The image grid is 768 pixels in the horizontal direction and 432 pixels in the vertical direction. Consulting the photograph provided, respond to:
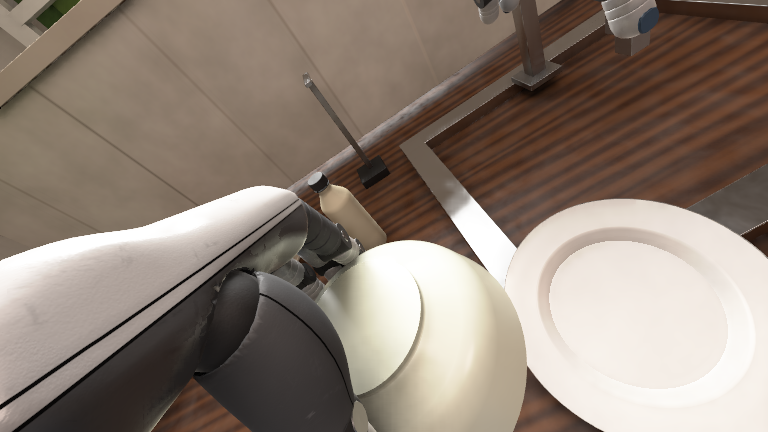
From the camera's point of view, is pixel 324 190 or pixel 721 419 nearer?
pixel 721 419

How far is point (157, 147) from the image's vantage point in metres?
0.842

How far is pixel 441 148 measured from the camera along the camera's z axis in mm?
792

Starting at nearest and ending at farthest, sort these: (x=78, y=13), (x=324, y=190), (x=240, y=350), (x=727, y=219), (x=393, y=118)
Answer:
(x=240, y=350) → (x=727, y=219) → (x=324, y=190) → (x=78, y=13) → (x=393, y=118)

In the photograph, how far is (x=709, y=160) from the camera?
453mm

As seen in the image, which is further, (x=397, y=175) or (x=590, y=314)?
(x=397, y=175)

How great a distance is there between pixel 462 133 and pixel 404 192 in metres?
0.219

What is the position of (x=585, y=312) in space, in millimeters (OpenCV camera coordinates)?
(253, 121, 381)

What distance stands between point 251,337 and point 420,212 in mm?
610

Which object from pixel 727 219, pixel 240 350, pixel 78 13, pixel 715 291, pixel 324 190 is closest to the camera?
pixel 240 350

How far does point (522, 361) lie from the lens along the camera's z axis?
0.173 m

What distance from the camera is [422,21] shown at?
0.828 metres

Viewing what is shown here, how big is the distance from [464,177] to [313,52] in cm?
51.8

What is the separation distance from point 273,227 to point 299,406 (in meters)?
0.067

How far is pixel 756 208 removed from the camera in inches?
14.40

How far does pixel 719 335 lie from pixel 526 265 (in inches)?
7.82

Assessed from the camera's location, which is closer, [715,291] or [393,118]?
[715,291]

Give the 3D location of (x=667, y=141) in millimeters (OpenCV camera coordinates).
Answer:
(469, -123, 503)

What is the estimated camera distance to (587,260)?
1.320 feet

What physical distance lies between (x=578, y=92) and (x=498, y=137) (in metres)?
0.189

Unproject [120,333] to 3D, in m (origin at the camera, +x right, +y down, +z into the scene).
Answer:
(-0.056, 0.025, 0.064)

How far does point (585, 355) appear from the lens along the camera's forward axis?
36.5 centimetres

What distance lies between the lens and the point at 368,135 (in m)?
1.036
